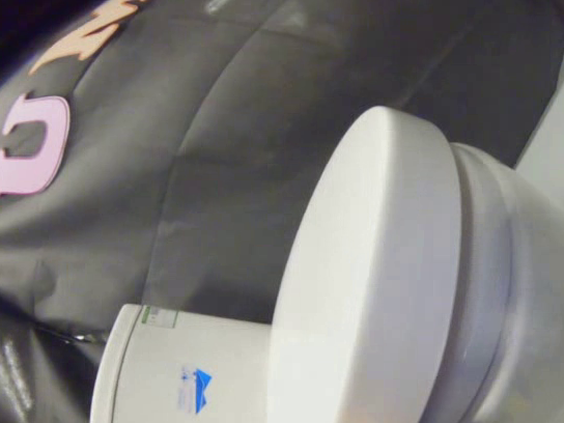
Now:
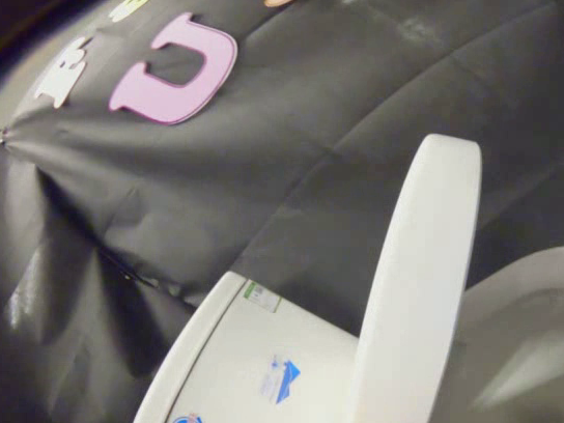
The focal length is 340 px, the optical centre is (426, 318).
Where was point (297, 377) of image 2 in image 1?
[209, 383]
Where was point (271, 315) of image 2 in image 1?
[171, 331]
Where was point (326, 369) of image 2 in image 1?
[236, 367]
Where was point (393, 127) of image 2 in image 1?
[225, 109]
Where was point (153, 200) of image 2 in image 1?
[57, 264]
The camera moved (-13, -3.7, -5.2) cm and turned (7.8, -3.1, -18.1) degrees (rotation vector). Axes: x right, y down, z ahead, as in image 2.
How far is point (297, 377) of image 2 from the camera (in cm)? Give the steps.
Same point in image 1: (209, 383)
Lens distortion: too large to triangulate
Estimated depth ≈ 47.6 cm
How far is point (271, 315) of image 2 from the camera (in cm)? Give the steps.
Same point in image 1: (171, 331)
Lens distortion: too large to triangulate
Estimated depth ≈ 51.2 cm
